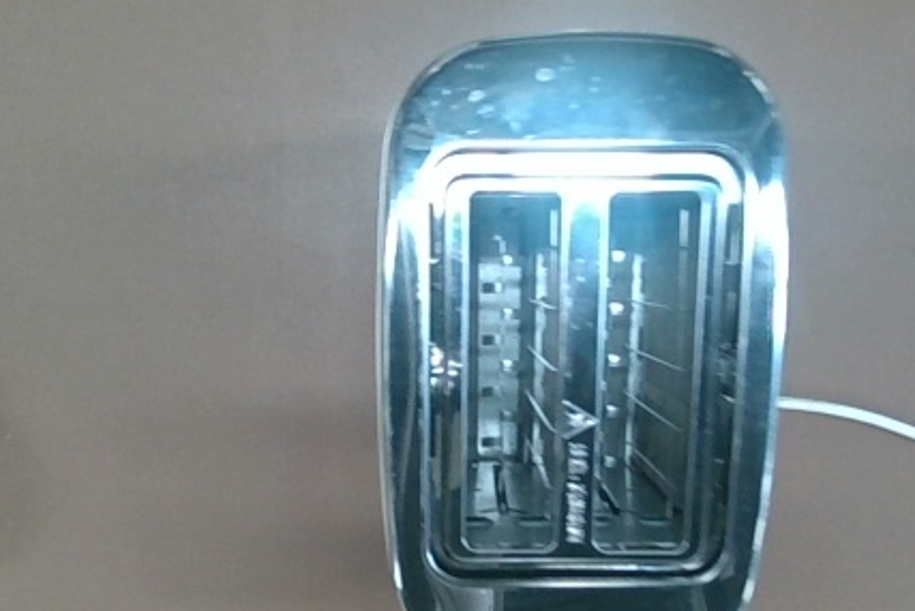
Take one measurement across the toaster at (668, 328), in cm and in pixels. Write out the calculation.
Real size ≈ 21.2 cm
Edges: (535, 38), (764, 536)
Size in the image = √((764 - 535)² + (536 - 38)²) = 548 px
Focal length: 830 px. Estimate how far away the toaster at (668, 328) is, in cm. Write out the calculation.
Depth = focal length × real size / size in the image = 830 × 21.2 / 548 = 32.1 cm
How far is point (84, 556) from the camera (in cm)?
52.7
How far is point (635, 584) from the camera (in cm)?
33.1
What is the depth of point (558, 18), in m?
0.467
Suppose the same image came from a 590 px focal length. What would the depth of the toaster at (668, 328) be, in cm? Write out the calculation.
Depth = focal length × real size / size in the image = 590 × 21.2 / 548 = 22.8 cm
